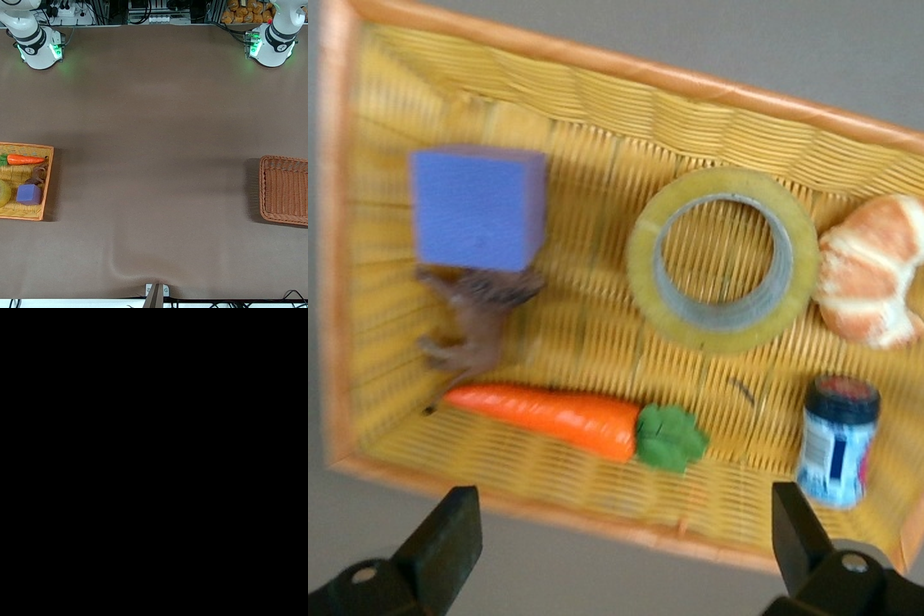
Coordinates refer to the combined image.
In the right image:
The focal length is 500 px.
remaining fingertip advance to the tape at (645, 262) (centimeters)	13.3
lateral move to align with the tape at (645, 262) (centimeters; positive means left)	-0.3
